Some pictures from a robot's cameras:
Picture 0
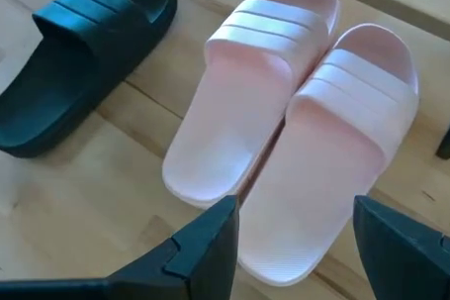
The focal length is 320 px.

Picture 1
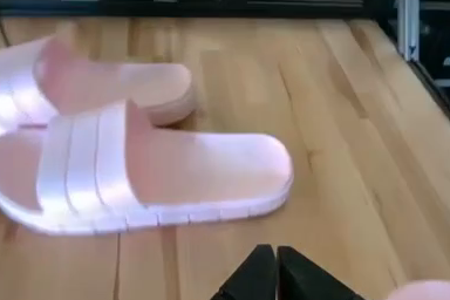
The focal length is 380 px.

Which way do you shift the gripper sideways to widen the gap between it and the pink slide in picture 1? Right.
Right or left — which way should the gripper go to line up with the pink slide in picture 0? Right.
